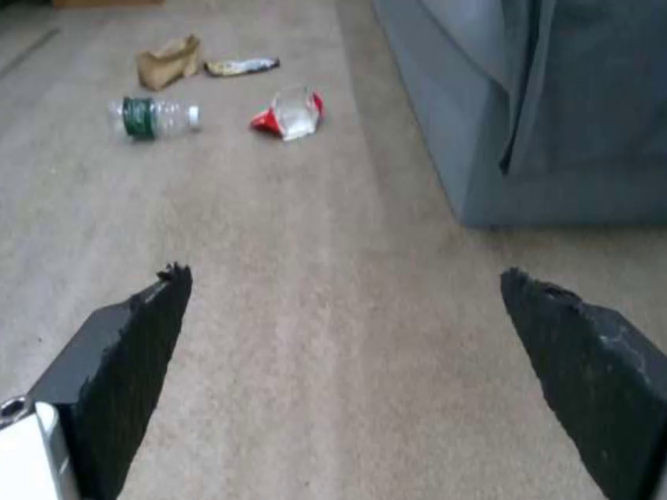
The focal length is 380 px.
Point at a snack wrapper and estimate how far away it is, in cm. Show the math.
Position in the image: (242, 65)
Edge pixels: (204, 69), (280, 65)
Apparent size = sqrt((280 - 204)**2 + (69 - 65)**2) = 76 px
True size ~ 20.1 cm
Depth = focal length * true size / apparent size = 380 * 20.1 / 76 = 100.5 cm
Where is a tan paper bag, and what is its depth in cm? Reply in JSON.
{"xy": [167, 62], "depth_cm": 97.3}
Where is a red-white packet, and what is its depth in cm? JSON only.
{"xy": [290, 116], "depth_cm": 78.1}
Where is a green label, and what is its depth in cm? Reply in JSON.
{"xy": [152, 119], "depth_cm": 77.2}
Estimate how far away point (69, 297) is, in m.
0.528
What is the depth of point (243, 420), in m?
0.410
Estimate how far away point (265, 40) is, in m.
1.167
